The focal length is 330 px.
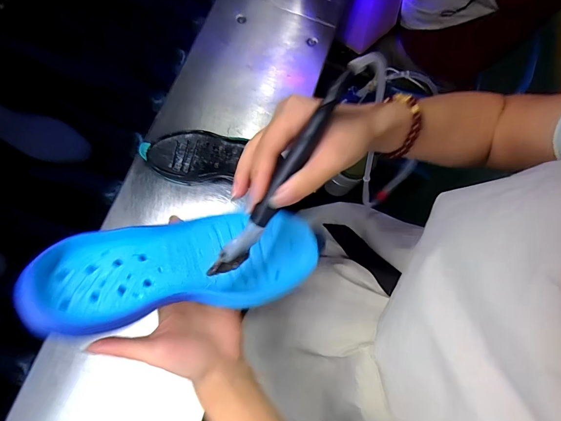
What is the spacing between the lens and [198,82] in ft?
1.909

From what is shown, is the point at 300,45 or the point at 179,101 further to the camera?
the point at 300,45

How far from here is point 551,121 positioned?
0.280m

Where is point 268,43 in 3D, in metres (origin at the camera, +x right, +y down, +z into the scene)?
(-0.023, -0.320, 0.642)

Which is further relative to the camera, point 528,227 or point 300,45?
point 300,45

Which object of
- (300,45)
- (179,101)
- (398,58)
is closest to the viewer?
(179,101)

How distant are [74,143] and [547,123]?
64.3 cm

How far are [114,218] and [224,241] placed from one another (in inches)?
11.00

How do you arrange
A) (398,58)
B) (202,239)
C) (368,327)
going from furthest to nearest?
(398,58) → (368,327) → (202,239)

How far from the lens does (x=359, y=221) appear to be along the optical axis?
50.6 cm

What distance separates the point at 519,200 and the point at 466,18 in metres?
0.667

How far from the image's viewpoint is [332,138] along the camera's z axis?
9.36 inches

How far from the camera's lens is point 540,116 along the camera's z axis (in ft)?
0.945

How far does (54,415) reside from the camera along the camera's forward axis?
0.424m

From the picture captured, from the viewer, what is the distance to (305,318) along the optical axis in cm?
39.9

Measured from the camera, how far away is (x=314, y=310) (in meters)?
0.397

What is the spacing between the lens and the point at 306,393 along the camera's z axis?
417 millimetres

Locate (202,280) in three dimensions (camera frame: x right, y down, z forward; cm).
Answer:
(-6.7, 6.0, 28.6)

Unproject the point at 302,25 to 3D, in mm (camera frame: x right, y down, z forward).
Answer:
(45, -369, 665)

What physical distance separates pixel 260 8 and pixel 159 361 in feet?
2.144

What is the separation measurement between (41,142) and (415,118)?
573 millimetres

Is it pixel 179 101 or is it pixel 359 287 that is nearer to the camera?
pixel 359 287

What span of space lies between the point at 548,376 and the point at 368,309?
0.216 metres
